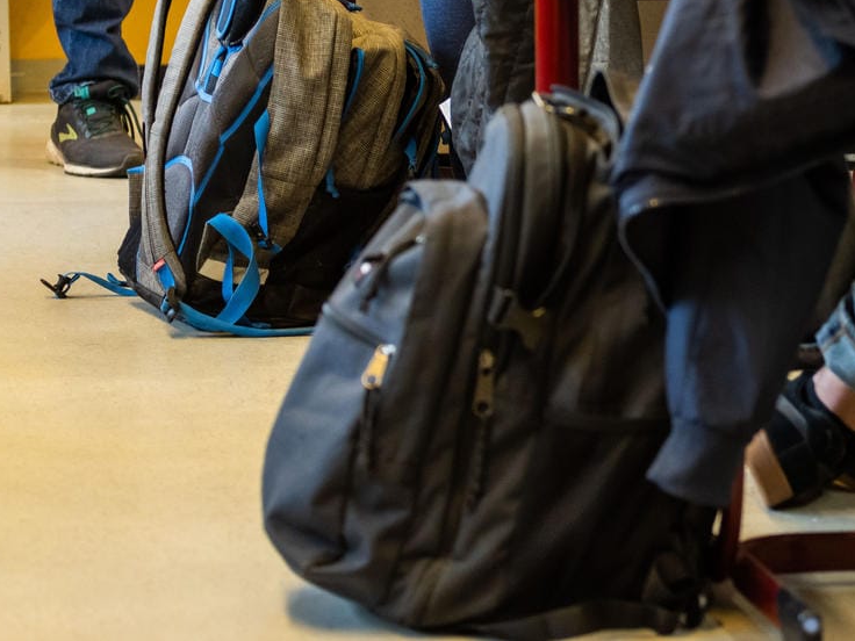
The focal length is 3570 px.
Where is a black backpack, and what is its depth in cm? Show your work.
Position in the image: (490, 405)
Endpoints: (473, 628), (518, 106)
Size in the image = sqrt((518 - 473)^2 + (628 - 106)^2) = 524 px
Actual size ≈ 46.4 cm
Depth = focal length * actual size / size in the image = 3570 * 46.4 / 524 = 316.1 cm
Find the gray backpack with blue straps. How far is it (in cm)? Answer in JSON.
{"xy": [267, 144], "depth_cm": 415.2}
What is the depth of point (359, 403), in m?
3.142
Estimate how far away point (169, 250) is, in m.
4.150
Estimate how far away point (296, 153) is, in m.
4.170
